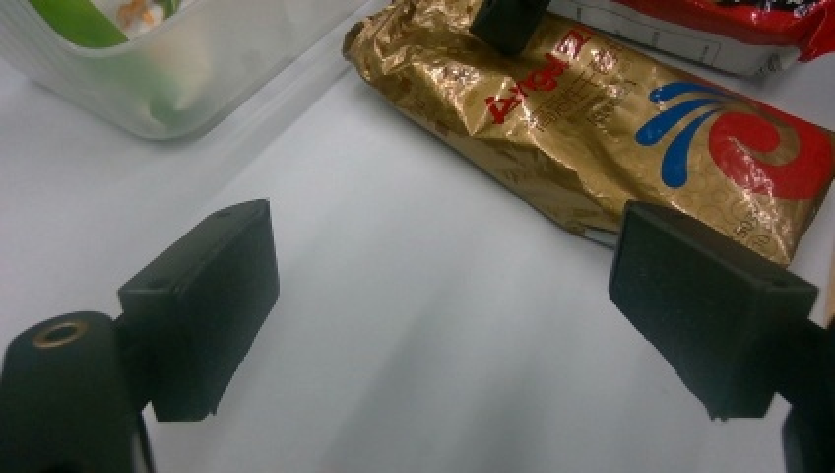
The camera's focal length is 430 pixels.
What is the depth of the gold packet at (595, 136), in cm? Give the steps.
Physical span ≈ 18.9 cm
Edge pixels: (350, 31), (806, 226)
Span in pixels = sqrt((806 - 350)^2 + (226 - 31)^2) = 496 px
Depth = focal length * physical span / span in pixels = 430 * 18.9 / 496 = 16.4 cm
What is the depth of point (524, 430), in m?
0.122
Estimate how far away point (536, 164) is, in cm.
15.3
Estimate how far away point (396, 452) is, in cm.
12.0
